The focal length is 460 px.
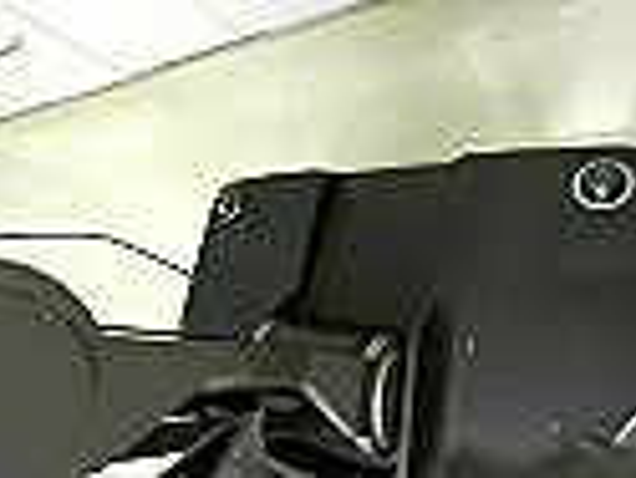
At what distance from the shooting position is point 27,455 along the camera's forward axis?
217 mm

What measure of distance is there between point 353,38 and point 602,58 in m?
0.53

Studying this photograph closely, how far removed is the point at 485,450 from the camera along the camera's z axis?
1.478 ft

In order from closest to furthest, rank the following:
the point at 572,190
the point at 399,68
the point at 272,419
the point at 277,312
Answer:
the point at 272,419, the point at 572,190, the point at 277,312, the point at 399,68

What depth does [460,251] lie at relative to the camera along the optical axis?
52.2 centimetres

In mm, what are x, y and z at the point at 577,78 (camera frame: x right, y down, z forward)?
(449, -278, 778)

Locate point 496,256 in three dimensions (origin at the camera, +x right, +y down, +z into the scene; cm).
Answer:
(19.8, 2.0, 50.2)

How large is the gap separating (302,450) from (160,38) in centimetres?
106.9

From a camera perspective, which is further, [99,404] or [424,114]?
[424,114]

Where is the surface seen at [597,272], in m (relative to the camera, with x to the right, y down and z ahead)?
(0.282, 0.033, 0.452)

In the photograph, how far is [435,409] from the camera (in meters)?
0.48

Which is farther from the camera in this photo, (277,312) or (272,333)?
(277,312)

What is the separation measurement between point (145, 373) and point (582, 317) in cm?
40.5

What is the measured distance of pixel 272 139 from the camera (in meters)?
1.14

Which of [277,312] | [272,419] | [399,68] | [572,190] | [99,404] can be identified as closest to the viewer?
[99,404]

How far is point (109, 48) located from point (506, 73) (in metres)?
1.04

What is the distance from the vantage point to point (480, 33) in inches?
35.06

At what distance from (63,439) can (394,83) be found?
0.91 metres

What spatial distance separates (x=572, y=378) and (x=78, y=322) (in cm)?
43.0

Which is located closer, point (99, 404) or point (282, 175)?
point (99, 404)

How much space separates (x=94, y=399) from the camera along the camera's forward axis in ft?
0.79

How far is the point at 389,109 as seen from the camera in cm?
96.9

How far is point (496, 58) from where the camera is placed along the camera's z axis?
86.3cm
